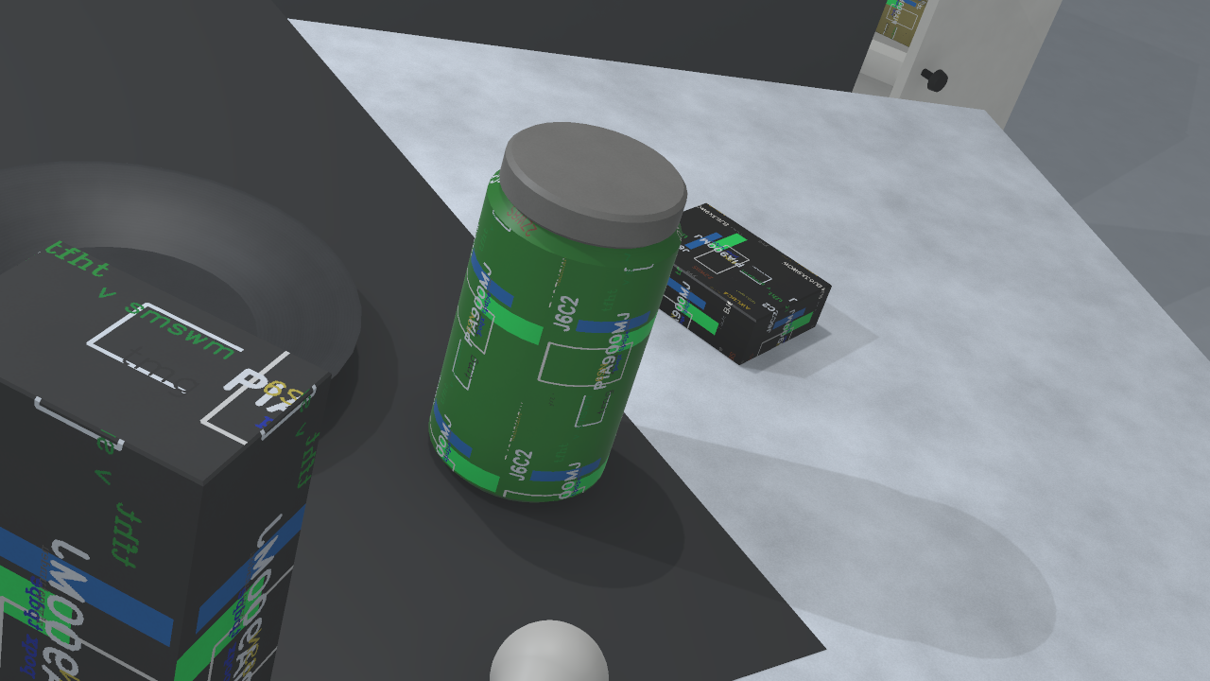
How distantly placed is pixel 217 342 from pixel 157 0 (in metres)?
0.563

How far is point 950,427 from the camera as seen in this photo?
2.555ft

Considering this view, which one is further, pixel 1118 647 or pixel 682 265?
pixel 682 265

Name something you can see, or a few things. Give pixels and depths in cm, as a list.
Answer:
- box (738, 288): 78.0 cm

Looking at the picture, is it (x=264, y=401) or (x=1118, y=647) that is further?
(x=1118, y=647)

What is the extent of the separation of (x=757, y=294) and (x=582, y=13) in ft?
1.747

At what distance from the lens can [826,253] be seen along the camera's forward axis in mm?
895

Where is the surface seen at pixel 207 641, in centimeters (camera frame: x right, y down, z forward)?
(-11.4, 8.6, 44.1)

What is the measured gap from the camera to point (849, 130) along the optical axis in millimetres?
1048

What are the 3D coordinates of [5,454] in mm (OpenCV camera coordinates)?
(-162, 31, 414)

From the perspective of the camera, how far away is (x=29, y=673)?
17.89 inches

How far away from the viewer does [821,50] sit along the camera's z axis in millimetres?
1323

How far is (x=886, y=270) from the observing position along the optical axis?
2.948 ft

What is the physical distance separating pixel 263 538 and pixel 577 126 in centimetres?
23.9

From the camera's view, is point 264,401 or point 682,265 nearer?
point 264,401

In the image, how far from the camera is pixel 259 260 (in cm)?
71.9

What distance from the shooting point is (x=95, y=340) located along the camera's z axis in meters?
0.424
